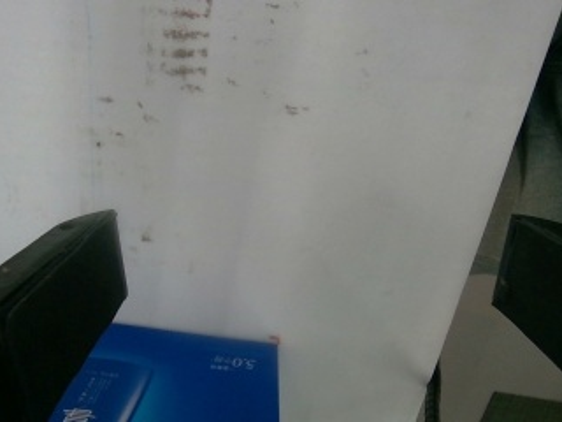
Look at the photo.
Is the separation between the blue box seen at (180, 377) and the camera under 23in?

Yes.

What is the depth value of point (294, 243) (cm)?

29.6cm.

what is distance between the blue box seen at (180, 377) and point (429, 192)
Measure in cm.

22.7cm.

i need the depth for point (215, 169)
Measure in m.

0.274m.

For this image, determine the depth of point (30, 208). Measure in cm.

27.8cm.

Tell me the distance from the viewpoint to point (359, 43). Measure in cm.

25.1cm.

